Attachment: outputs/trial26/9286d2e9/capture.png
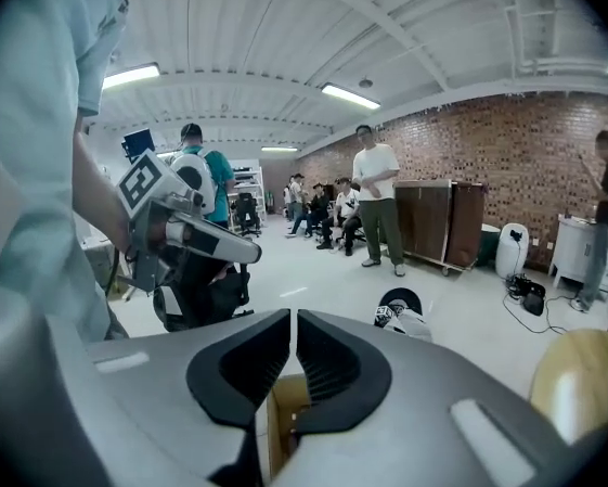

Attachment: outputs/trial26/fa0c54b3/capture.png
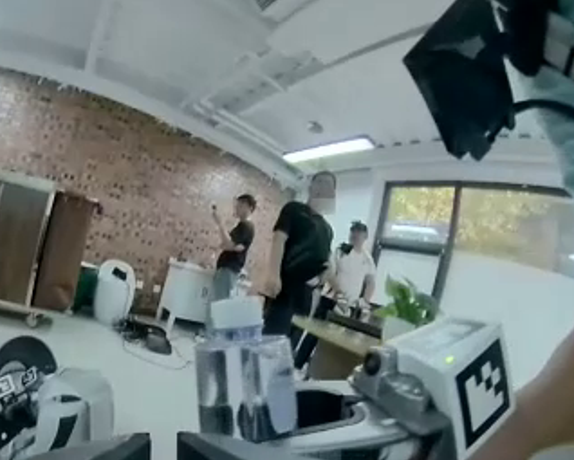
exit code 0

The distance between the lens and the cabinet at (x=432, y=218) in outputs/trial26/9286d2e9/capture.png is 1.6 meters.
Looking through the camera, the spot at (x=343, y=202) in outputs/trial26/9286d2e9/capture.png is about 2.7 meters away.
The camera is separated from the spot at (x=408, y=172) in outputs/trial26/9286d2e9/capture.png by 2.7 meters.
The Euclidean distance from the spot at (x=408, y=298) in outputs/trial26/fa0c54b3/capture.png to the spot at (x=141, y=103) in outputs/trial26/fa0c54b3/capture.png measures 3.4 meters.
